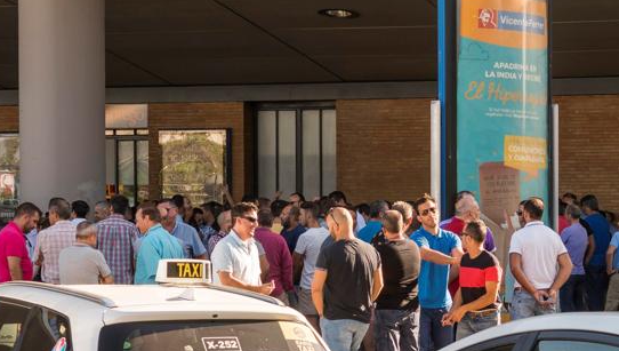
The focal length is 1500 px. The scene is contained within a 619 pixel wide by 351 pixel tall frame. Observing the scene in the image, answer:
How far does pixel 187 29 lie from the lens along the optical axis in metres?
25.4

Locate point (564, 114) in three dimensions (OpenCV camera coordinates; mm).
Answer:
(5178, -1234, 30141)

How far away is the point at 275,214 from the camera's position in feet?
57.5

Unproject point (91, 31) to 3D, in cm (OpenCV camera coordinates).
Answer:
(-259, -171, 1814)

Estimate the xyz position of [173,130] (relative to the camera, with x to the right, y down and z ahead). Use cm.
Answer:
(-290, -95, 3224)

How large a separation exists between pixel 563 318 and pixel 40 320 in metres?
4.30

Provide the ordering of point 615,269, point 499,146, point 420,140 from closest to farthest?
point 499,146, point 615,269, point 420,140

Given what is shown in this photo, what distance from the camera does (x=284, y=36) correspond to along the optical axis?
26.0 m

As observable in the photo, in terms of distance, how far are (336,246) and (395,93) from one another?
18978 millimetres

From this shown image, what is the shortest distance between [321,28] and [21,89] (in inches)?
327

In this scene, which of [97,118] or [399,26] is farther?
[399,26]

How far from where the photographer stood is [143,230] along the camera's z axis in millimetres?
13702

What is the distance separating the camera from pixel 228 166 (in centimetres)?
3182

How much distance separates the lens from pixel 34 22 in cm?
1785

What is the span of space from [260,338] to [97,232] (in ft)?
22.6

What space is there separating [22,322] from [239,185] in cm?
2373

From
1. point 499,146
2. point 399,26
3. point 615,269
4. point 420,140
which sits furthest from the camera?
point 420,140

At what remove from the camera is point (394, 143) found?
31.0 meters

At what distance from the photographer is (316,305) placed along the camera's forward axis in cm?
1221

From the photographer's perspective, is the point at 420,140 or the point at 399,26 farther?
the point at 420,140

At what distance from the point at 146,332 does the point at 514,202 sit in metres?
7.05

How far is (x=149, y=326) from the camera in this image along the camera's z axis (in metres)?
7.33
